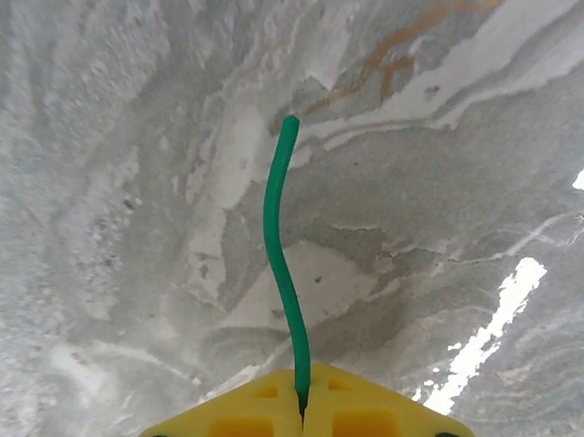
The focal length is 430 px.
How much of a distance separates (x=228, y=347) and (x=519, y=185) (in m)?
0.074

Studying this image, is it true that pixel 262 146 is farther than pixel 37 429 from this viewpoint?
No

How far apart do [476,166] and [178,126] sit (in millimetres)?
60

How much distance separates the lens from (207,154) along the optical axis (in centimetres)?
9.0

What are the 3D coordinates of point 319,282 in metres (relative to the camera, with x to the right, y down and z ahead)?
(0.006, 0.014, 0.094)

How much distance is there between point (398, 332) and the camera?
0.094 metres

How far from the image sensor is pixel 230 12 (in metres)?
0.080

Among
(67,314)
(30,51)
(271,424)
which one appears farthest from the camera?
(67,314)

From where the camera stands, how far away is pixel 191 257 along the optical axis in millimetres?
99

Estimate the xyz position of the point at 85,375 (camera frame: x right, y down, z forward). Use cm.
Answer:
(-5.8, 4.4, 11.8)

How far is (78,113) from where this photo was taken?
0.304ft

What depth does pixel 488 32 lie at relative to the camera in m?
0.072

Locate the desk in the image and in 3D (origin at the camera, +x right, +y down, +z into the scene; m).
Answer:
(470,183), at (0.034, -0.007, 0.081)

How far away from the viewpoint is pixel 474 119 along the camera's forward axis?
0.253 feet

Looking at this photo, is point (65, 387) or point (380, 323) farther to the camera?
point (65, 387)

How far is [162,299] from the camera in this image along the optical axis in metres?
0.104

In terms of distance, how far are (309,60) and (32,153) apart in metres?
0.068

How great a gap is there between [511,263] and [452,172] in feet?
0.074

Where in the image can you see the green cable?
(278,249)
